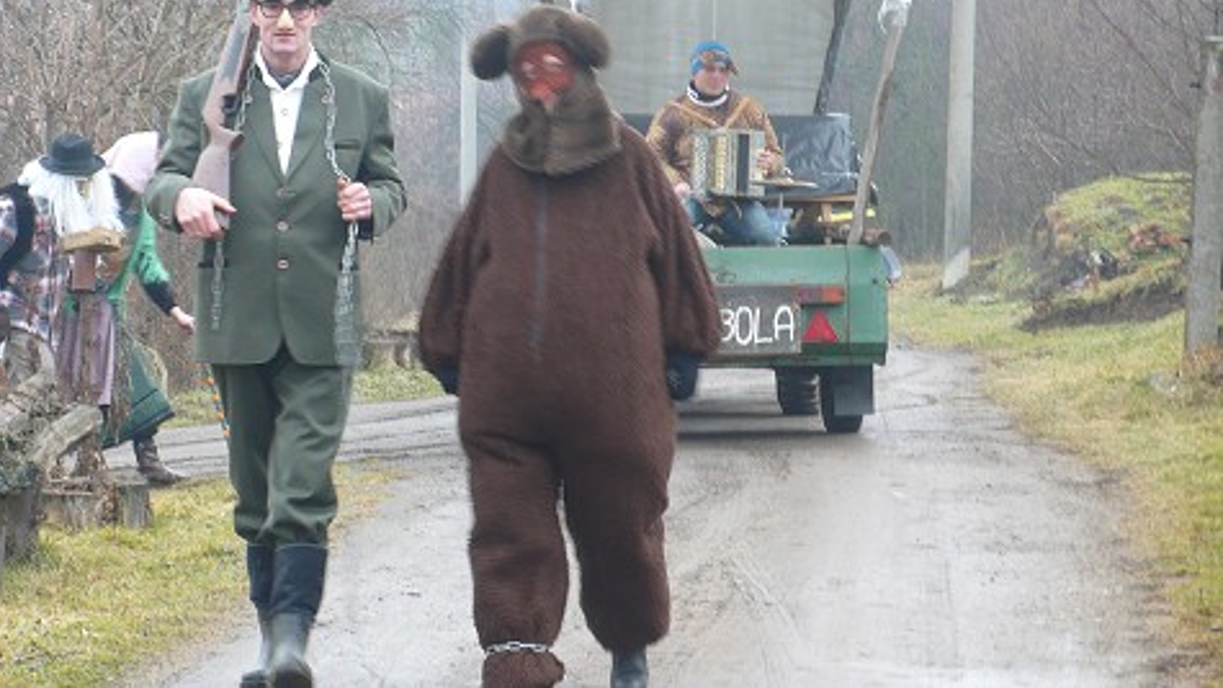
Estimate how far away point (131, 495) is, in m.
10.234
